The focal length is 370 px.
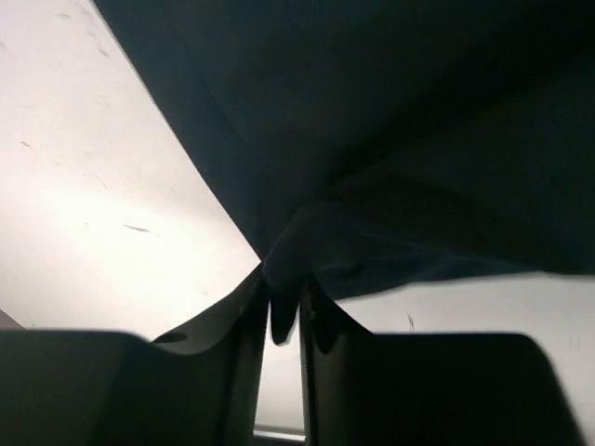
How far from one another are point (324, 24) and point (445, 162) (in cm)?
5.3

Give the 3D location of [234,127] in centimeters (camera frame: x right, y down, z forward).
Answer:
(-2.1, -3.3, 12.5)

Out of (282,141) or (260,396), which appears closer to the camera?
(282,141)

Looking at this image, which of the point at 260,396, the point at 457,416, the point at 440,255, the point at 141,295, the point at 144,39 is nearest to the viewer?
the point at 457,416

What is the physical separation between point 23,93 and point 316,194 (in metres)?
0.120

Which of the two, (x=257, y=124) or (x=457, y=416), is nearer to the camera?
(x=457, y=416)

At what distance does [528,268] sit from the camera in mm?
134

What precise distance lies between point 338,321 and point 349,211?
51 mm

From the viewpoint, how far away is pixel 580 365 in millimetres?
174

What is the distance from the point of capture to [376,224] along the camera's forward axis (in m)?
0.125

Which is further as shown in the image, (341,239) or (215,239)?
(215,239)

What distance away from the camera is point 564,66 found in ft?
0.282

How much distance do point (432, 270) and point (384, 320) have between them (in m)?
0.053

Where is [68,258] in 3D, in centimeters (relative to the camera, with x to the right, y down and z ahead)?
(-13.3, 2.0, 21.2)

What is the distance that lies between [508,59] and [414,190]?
4.5cm

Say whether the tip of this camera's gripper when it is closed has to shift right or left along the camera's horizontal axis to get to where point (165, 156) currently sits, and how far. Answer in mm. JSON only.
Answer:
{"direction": "left", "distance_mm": 46}

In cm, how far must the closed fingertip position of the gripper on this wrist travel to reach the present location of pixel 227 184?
3.9

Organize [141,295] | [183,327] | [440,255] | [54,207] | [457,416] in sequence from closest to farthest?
[457,416]
[183,327]
[440,255]
[54,207]
[141,295]

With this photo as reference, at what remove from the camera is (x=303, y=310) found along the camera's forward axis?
10.0 centimetres

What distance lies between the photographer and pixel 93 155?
15.4 cm

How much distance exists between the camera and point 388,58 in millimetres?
95

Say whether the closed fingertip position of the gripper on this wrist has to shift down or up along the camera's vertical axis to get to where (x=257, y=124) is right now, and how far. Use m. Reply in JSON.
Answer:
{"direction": "up", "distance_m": 0.050}

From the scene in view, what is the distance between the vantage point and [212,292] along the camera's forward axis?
202 millimetres

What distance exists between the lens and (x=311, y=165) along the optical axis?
4.98 inches

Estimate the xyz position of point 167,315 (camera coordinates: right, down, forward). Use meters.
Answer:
(-0.081, 0.058, 0.231)

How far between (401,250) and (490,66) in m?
0.067

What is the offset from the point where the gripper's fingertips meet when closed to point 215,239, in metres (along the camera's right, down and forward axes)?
(-0.032, -0.010, 0.023)
